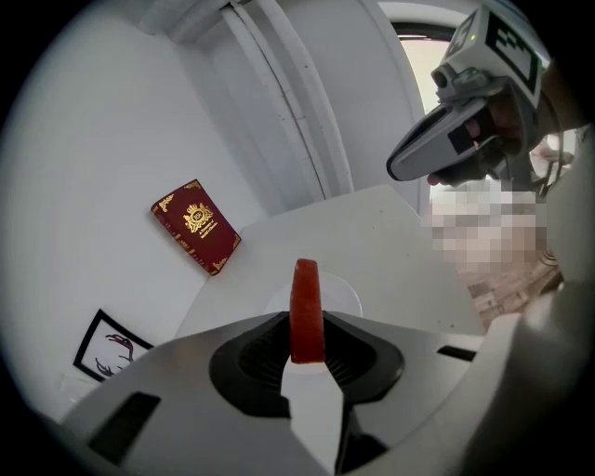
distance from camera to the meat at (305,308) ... 8.6 cm
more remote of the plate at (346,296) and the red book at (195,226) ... The red book
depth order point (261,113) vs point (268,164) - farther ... Point (268,164)
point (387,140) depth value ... 69.3 cm
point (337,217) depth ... 37.6 cm
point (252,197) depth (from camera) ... 72.4 cm
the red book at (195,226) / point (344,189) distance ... 75.3 cm
